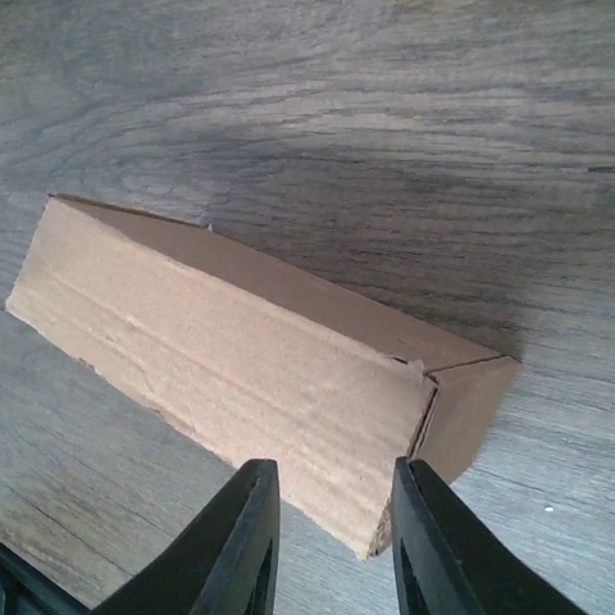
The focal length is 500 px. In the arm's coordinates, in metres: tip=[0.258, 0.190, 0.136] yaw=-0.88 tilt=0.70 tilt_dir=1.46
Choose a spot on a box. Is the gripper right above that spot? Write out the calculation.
Box: pixel (262, 359)
Where the gripper would land: (417, 443)
Gap right in the image ≈ -0.045 m
Gap up in the image ≈ 0.021 m
Image right, in the arm's axes = (cos(yaw), sin(yaw)) = (cos(-0.88), sin(-0.88)) = (0.637, -0.771)
Image up, in the arm's axes = (-sin(yaw), cos(yaw)) = (0.771, 0.637)
Move = gap right × image right + gap up × image up = -0.045 × (0.637, -0.771) + 0.021 × (0.771, 0.637) = (-0.012, 0.048) m
New position = tip + move = (0.258, 0.190) + (-0.012, 0.048) = (0.246, 0.238) m
Distance to move = √((-0.012)² + 0.048²) = 0.049 m
Lined up (within 0.02 m)? 0.049 ≥ 0.02, so no
